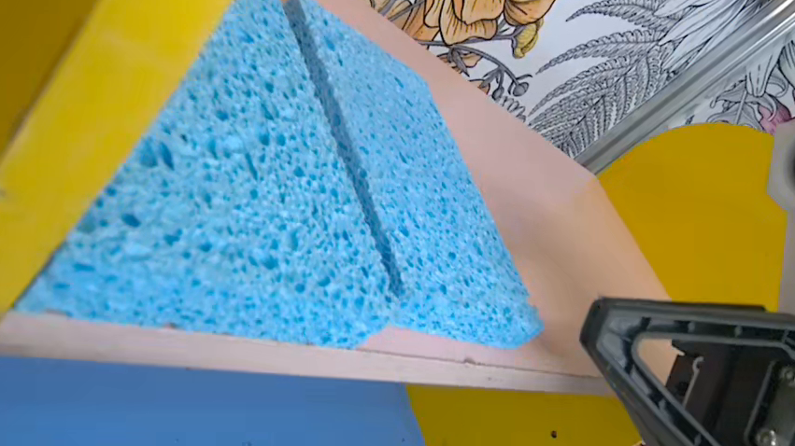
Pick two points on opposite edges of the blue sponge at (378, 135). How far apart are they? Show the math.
Actual size ≈ 12.5 cm
Edge pixels: (314, 2), (478, 343)
Size in pixels = √((478 − 314)² + (343 − 2)²) = 378 px
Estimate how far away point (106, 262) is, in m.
0.095
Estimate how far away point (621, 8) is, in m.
0.688
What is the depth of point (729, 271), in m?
0.479
